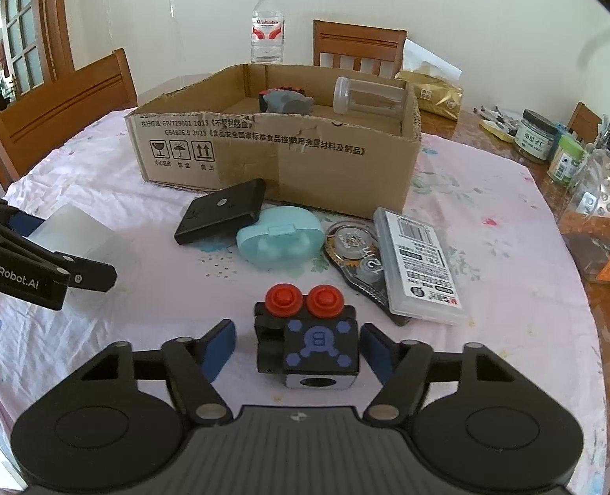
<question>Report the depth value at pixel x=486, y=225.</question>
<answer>Depth: 9.4 inches.</answer>
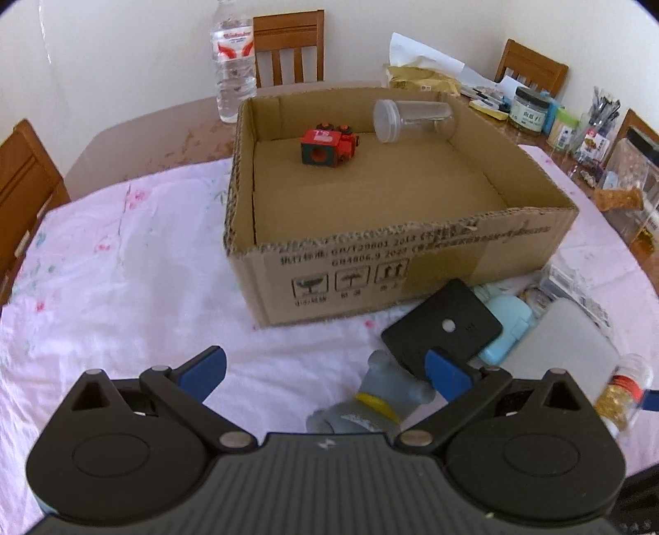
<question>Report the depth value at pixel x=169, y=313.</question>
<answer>Depth: 8.1 inches.</answer>
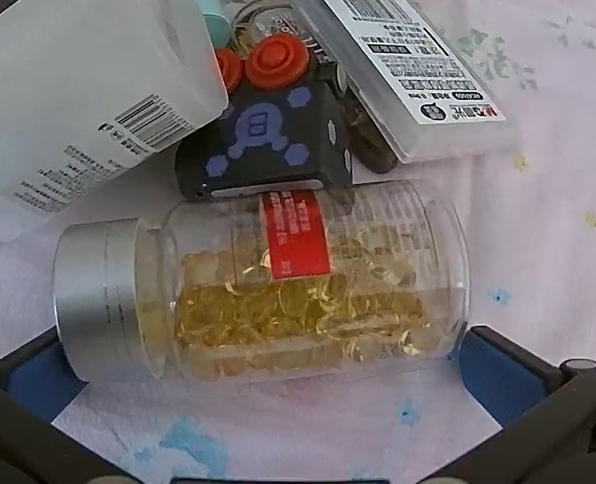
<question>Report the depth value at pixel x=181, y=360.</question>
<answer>Depth: 4.8 inches.</answer>
